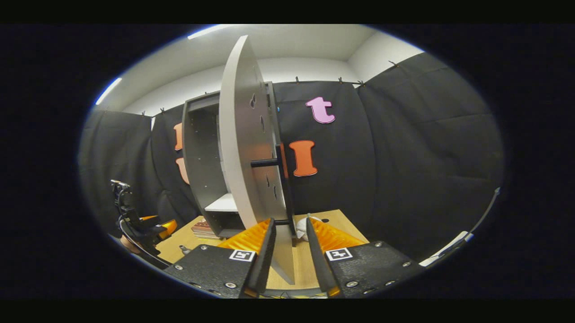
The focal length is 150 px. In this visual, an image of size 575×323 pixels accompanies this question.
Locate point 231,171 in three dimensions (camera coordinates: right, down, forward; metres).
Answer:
(-0.050, 0.006, 0.118)

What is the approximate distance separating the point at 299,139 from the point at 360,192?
22.19 inches

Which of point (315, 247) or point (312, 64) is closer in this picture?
point (315, 247)

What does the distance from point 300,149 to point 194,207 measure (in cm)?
87.3

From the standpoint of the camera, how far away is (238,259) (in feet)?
0.20

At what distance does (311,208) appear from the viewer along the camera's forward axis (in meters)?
0.87

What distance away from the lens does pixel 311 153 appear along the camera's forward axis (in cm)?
85.4

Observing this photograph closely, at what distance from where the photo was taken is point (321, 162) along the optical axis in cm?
85.2

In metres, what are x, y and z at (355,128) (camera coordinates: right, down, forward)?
(0.440, -0.272, 0.841)

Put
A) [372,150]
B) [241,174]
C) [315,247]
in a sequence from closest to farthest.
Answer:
[315,247] < [241,174] < [372,150]

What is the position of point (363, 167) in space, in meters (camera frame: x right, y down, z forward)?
(0.487, 0.018, 0.846)

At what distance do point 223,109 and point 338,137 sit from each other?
835 mm

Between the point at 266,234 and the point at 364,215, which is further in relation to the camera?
the point at 364,215

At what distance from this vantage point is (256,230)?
11.2cm

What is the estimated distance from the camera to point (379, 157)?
835 mm

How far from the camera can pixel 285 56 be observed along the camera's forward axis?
1.06m

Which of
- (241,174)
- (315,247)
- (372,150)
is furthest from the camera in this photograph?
(372,150)

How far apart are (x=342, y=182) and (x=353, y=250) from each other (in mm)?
852

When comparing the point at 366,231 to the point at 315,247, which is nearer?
the point at 315,247

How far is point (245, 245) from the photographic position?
0.281ft

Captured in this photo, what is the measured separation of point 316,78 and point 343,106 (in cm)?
58.1

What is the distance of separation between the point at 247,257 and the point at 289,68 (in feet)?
4.92

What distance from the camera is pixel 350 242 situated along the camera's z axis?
8.4 centimetres
